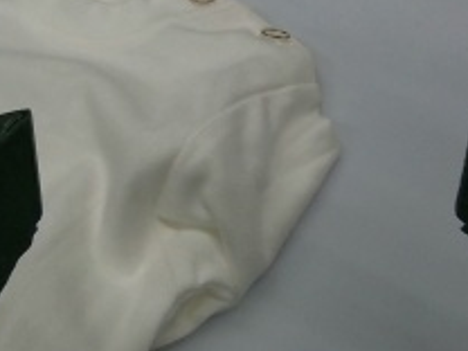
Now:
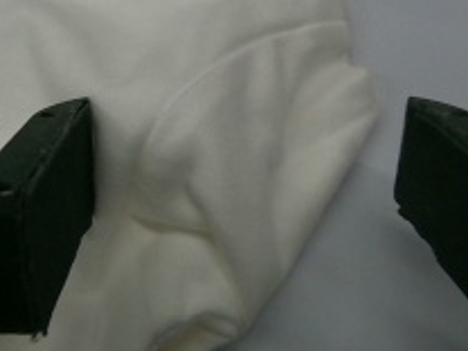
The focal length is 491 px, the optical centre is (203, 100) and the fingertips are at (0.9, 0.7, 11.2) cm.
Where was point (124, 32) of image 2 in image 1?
[155, 90]
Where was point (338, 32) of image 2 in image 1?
[310, 92]
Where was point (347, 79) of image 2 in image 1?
[316, 126]
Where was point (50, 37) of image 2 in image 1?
[102, 93]
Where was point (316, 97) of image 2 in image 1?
[293, 138]
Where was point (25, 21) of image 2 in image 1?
[83, 82]
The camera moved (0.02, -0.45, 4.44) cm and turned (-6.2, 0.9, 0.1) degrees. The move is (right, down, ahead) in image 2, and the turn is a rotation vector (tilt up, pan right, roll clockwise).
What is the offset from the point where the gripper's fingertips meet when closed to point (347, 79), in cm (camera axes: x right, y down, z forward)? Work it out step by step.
In image 1: (316, 126)
Lens distortion: small
With the camera's turn undone = (316, 126) rotated by (6.2, -0.9, -0.1) degrees = (308, 73)
Parallax in x = 308 - 347 = -39 px
Pixels from centre = 308 - 203 = 105 px
Depth = (focal length * move right - pixels from centre * move ahead) / parallax = (491 * 0.02 - 105 * 4.44) / (-39) = (9.82 - 466.2) / (-39) = -456.38 / (-39) = 11.7 cm
Right of the camera = (x - centre x) * depth / focal length = (347 - 203) * 11.7 / 491 = 3.4 cm
Down from the camera = (y - centre y) * depth / focal length = (79 - 100) * 11.7 / 491 = -0.5 cm
Offset = (right, down, depth) - fingertips = (3.4, -0.5, 11.7) - (0.9, 0.7, 11.2) = (2.5, -1.2, 0.5) cm
Between the fingers? maybe
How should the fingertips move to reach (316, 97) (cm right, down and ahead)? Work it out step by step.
In image 1: (293, 138)
Lens distortion: small
With the camera's turn undone = (293, 138) rotated by (6.2, -0.9, -0.1) degrees = (285, 85)
Parallax in x = 285 - 316 = -31 px
Pixels from centre = 285 - 203 = 82 px
Depth = (focal length * move right - pixels from centre * move ahead) / parallax = (491 * 0.02 - 82 * 4.44) / (-31) = (9.82 - 364.08) / (-31) = -354.26 / (-31) = 11.4 cm
Right of the camera = (x - centre x) * depth / focal length = (316 - 203) * 11.4 / 491 = 2.6 cm
Down from the camera = (y - centre y) * depth / focal length = (97 - 100) * 11.4 / 491 = -0.1 cm
Offset = (right, down, depth) - fingertips = (2.6, -0.1, 11.4) - (0.9, 0.7, 11.2) = (1.7, -0.8, 0.2) cm
Between the fingers? yes
